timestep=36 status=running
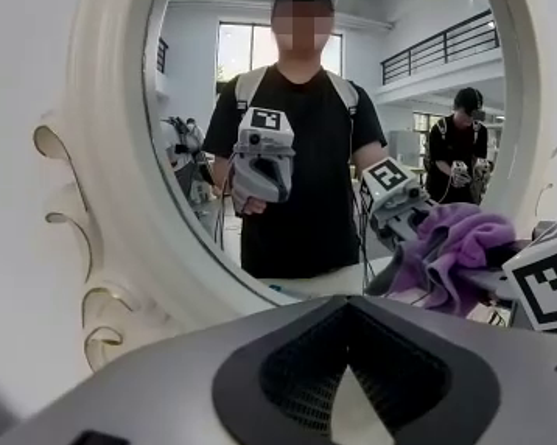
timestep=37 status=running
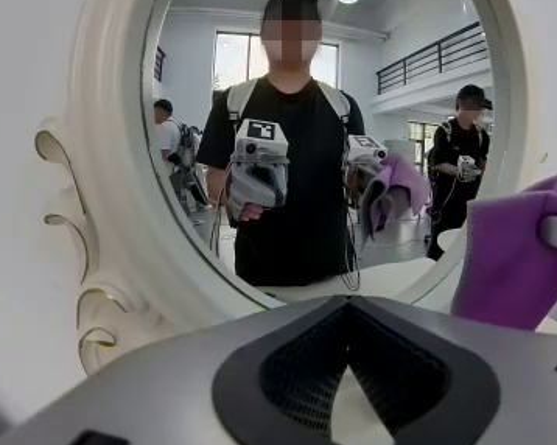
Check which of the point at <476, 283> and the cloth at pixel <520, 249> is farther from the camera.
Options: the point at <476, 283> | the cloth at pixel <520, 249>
the point at <476, 283>
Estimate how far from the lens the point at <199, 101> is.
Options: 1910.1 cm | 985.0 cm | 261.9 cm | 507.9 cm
507.9 cm
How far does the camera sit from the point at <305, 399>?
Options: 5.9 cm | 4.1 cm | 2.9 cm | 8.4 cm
8.4 cm
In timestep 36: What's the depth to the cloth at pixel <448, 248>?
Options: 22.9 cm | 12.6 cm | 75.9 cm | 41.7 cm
22.9 cm
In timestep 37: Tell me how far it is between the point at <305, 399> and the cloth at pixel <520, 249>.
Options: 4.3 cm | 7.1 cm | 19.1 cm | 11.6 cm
19.1 cm
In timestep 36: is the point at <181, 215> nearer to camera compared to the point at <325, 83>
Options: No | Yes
Yes
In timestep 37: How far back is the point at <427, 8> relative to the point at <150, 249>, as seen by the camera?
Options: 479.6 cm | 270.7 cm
270.7 cm
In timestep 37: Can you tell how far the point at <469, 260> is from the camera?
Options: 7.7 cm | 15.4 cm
15.4 cm
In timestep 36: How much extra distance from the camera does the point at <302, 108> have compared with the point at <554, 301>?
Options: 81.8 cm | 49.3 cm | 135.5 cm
49.3 cm
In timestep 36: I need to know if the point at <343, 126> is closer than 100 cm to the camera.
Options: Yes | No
Yes
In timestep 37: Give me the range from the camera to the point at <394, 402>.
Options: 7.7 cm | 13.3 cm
7.7 cm
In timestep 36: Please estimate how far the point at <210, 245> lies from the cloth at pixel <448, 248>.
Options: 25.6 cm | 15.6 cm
25.6 cm
